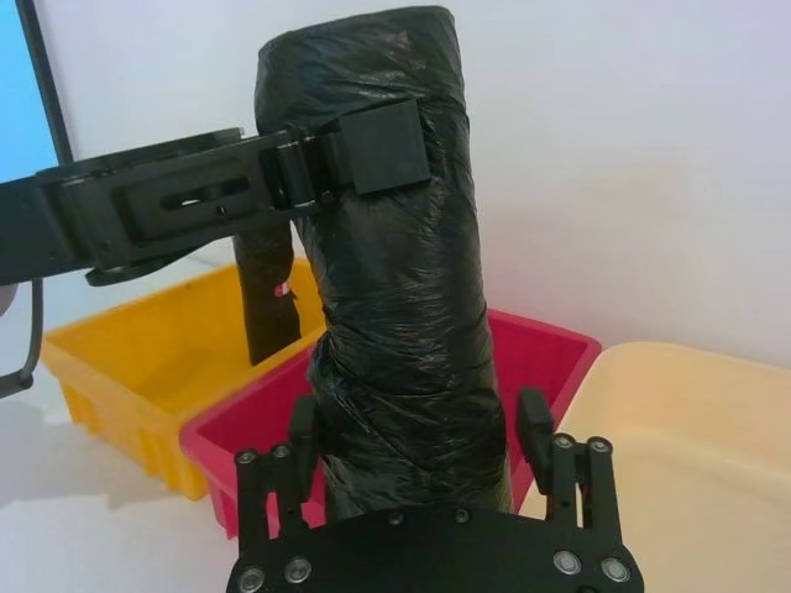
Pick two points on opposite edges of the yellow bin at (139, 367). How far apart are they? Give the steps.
Physical span ≈ 18.1 cm
Edges: (88, 428), (306, 348)
Span in the image = √((306 - 88)² + (428 - 348)²) = 232 px
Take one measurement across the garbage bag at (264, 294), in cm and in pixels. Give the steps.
Physical span ≈ 4.0 cm
Edges: (243, 297), (289, 291)
Span in the image = √((289 - 243)² + (297 - 291)²) = 46 px
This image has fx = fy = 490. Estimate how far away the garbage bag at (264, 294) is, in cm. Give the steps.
Distance from the camera = focal length × physical span / span in the image = 490 × 4.0 / 46 = 42.6 cm
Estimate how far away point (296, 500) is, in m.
0.134
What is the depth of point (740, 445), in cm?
35.0
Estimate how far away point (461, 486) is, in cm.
14.0
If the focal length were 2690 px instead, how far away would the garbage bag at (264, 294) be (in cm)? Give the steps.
Distance from the camera = focal length × physical span / span in the image = 2690 × 4.0 / 46 = 233.9 cm
